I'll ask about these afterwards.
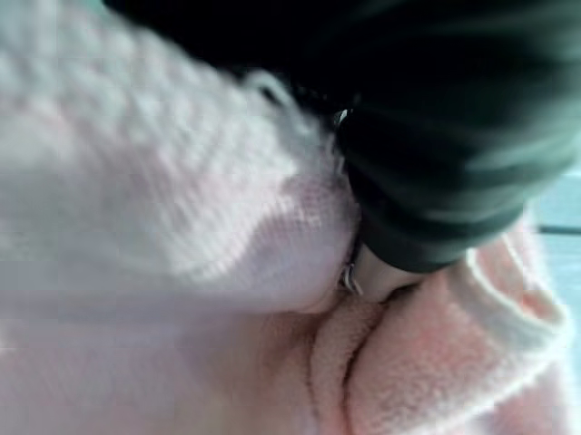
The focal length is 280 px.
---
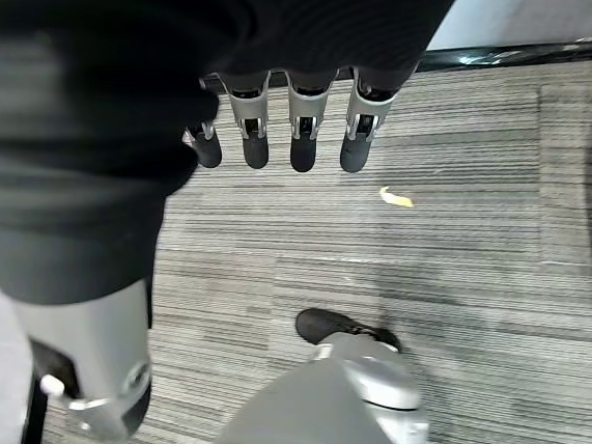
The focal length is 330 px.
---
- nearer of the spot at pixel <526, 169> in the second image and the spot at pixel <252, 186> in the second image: the spot at pixel <526, 169> in the second image
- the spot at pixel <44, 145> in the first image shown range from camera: 0.076 metres
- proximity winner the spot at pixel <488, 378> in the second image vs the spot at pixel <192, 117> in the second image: the spot at pixel <192, 117> in the second image
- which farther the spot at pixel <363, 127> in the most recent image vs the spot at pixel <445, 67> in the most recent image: the spot at pixel <445, 67> in the most recent image
